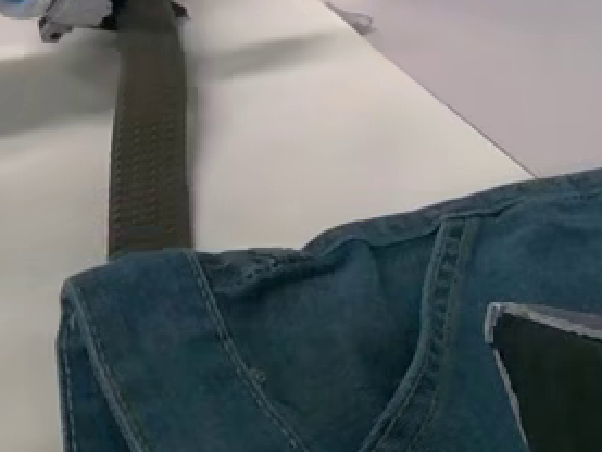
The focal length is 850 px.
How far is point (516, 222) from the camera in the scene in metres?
0.33

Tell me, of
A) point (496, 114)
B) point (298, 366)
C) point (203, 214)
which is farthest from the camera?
point (496, 114)

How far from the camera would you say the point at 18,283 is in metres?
0.29

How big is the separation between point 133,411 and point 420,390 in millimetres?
84

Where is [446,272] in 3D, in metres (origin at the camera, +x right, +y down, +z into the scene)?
(0.048, 0.016, 0.304)

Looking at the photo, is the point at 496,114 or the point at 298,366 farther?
the point at 496,114

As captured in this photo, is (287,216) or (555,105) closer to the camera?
(287,216)

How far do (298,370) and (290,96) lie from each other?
0.587 feet

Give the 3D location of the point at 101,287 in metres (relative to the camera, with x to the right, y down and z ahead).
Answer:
(-0.062, 0.019, 0.261)

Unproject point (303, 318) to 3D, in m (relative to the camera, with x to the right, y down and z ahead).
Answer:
(0.000, 0.029, 0.274)

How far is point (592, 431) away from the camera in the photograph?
90 mm

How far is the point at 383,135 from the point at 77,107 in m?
0.14

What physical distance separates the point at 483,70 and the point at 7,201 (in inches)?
9.56

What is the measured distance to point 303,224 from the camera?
1.078 feet

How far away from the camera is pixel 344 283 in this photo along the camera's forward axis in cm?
29.0

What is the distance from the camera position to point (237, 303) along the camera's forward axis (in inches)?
10.77

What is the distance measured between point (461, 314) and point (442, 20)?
0.777 feet

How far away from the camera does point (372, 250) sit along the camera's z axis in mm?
310

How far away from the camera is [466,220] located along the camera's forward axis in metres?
0.33

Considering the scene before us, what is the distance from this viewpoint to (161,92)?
37.6 centimetres

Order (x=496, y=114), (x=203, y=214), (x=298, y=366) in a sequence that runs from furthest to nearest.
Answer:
(x=496, y=114), (x=203, y=214), (x=298, y=366)

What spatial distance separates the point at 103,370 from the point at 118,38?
222mm

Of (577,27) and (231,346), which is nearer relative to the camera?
(231,346)
